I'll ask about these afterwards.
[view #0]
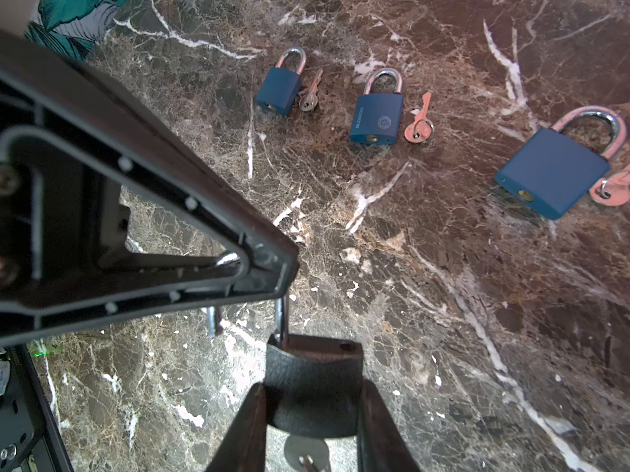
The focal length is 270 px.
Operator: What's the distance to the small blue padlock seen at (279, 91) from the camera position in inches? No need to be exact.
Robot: 10 in
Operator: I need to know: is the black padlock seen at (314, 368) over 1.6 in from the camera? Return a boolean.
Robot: True
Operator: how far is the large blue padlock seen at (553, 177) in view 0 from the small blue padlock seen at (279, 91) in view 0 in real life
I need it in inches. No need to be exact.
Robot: 9 in
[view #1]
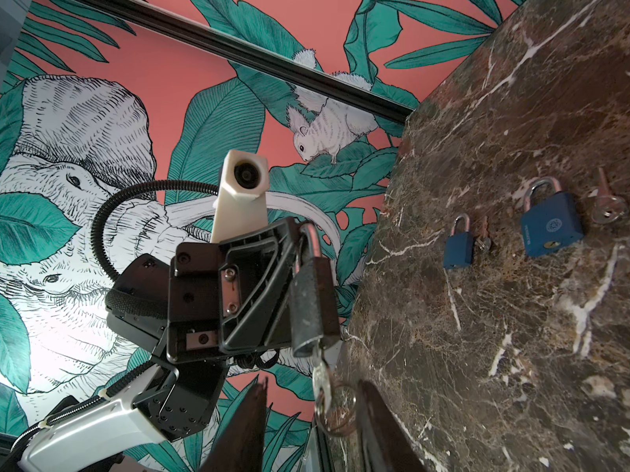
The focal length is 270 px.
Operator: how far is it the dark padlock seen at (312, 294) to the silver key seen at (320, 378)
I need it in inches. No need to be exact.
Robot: 1 in
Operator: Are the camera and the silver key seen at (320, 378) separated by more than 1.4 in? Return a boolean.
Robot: True
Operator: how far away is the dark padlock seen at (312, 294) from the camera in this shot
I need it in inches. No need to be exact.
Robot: 4 in
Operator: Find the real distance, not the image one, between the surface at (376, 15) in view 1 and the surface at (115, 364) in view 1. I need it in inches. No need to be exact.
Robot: 35 in
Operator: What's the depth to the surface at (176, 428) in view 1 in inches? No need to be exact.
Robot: 9 in
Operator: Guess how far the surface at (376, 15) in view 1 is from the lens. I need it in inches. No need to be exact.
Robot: 19 in
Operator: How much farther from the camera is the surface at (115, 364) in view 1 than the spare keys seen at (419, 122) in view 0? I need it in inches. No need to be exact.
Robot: 16 in
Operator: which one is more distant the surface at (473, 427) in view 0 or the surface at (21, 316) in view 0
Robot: The surface at (473, 427) in view 0
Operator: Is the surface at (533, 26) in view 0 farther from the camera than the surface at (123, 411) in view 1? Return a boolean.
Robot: False
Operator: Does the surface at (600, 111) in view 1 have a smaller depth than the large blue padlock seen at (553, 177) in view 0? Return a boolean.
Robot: False
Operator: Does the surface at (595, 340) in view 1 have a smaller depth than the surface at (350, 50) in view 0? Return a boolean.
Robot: True
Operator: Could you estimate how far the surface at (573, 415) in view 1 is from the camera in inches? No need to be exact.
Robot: 7 in
